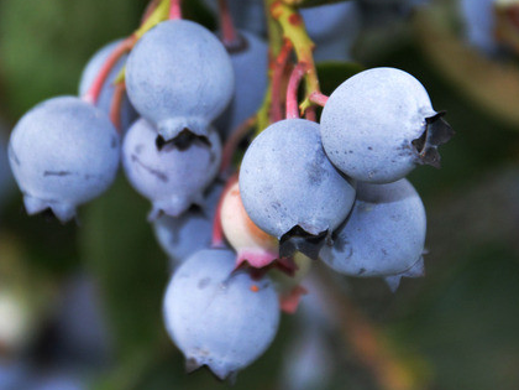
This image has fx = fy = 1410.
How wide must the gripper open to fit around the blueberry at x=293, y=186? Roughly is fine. Probably around 16 mm.
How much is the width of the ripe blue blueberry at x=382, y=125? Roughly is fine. I'd put it at 15 mm.
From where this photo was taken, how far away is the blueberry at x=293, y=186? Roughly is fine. It's about 167 mm away.
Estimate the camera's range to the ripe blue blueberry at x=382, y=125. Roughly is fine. I'd estimate 164 mm.
